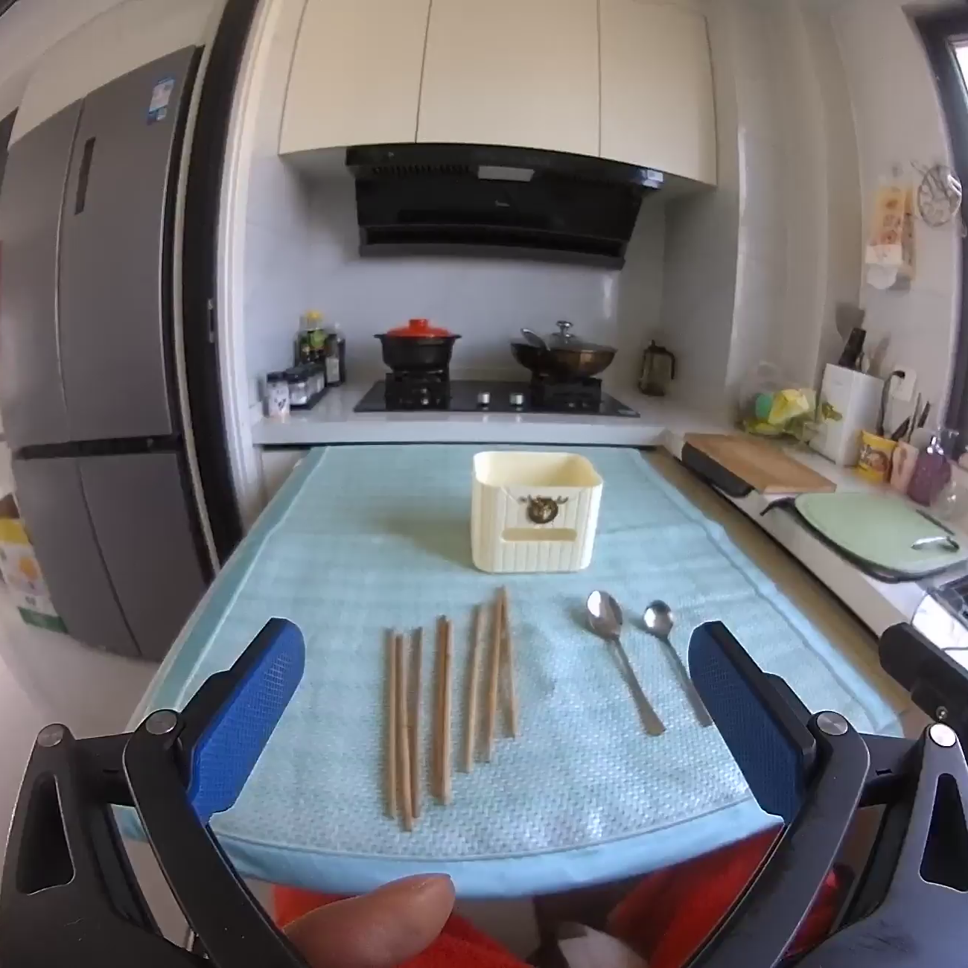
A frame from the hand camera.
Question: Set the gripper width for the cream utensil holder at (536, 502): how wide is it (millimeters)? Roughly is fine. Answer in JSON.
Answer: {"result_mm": 159}

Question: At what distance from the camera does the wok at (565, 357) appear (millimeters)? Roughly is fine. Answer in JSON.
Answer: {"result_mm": 1194}

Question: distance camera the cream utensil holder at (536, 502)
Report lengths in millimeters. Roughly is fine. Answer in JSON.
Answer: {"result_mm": 557}

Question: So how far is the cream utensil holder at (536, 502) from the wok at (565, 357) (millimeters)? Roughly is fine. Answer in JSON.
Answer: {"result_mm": 752}

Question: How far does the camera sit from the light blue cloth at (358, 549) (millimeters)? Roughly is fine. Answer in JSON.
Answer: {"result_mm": 631}

